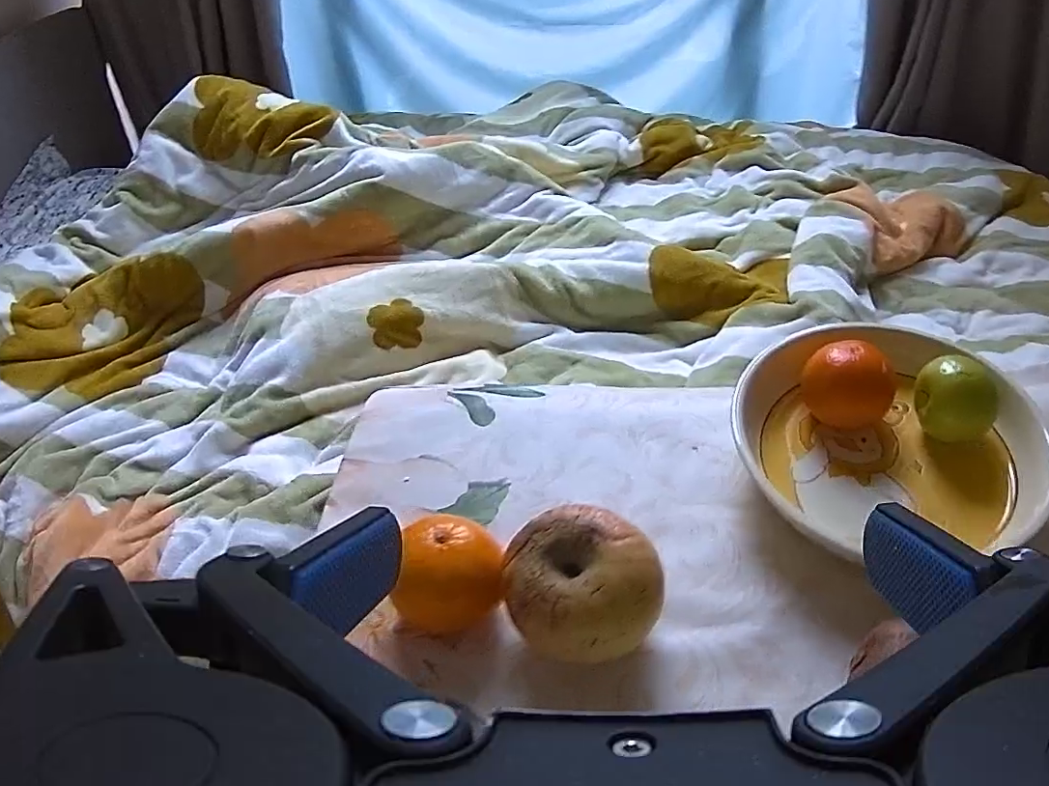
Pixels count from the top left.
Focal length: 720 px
[INFO] closest to lens, the yellowish apple at pixel [580, 570] or the green apple at pixel [955, 387]: The yellowish apple
[INFO] line length the striped blanket at pixel [150, 391] to the small orange at pixel [450, 561]: 0.639 m
[INFO] the yellowish apple at pixel [580, 570]_width: 0.066 m
[INFO] distance from the green apple at pixel [955, 387] to the yellowish apple at pixel [580, 570]: 0.236 m
[INFO] shallower of the small orange at pixel [450, 561] and the striped blanket: The small orange
